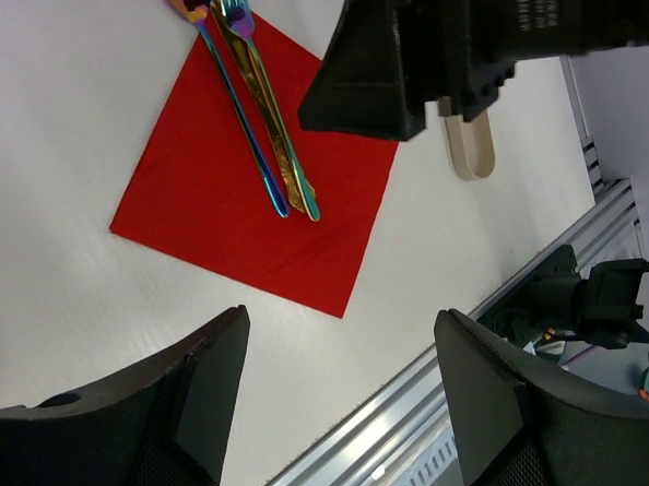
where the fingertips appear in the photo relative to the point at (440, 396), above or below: Above
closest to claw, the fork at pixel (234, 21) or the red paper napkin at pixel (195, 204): The red paper napkin
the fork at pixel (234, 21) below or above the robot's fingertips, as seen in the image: Above
